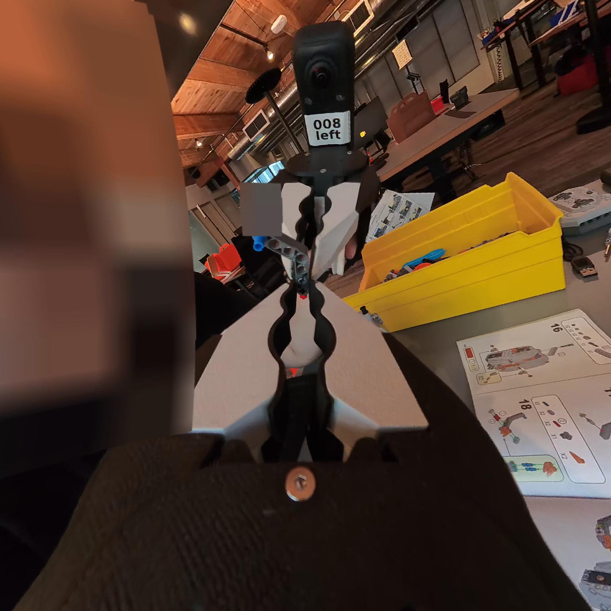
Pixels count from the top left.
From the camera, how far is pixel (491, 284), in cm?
32.9 cm, roughly.

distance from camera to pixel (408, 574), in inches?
The depth is 1.6 in.

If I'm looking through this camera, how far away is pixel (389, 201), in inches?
The depth is 57.4 in.

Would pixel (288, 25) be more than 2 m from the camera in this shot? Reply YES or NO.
YES

